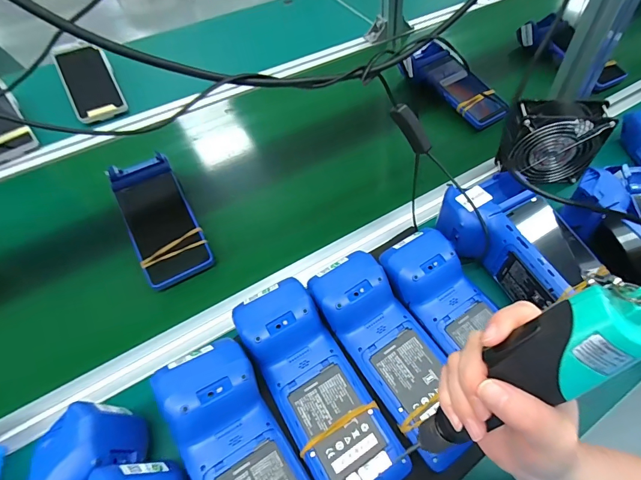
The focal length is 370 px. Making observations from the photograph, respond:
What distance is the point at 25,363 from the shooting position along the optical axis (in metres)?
1.21

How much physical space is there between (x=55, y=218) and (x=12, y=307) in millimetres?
275

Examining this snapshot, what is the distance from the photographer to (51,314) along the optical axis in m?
1.24

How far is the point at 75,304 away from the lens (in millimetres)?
1292

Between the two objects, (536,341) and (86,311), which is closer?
(536,341)

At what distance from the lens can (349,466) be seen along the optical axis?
330 mm

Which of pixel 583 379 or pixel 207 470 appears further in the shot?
pixel 207 470

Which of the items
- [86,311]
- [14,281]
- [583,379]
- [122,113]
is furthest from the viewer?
[86,311]

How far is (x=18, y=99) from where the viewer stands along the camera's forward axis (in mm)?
732

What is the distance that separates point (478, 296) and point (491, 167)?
199mm

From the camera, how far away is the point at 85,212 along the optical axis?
4.008ft

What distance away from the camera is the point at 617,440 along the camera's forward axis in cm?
157.4

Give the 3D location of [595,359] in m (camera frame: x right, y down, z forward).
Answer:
(0.134, 0.058, 0.165)

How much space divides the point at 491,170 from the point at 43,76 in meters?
0.80

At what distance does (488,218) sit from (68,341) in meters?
1.36

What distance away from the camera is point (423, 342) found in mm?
384

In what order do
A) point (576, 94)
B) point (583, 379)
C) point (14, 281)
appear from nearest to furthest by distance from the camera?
point (583, 379) → point (576, 94) → point (14, 281)

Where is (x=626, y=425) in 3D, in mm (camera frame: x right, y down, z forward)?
(1408, 852, 1538)

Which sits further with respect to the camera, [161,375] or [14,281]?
[14,281]

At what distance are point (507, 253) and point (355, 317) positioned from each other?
7.29 inches

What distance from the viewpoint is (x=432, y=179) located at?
72.4 cm

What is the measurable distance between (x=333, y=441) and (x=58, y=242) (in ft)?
3.84

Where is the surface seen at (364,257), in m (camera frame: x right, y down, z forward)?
(0.054, 0.021, 0.422)
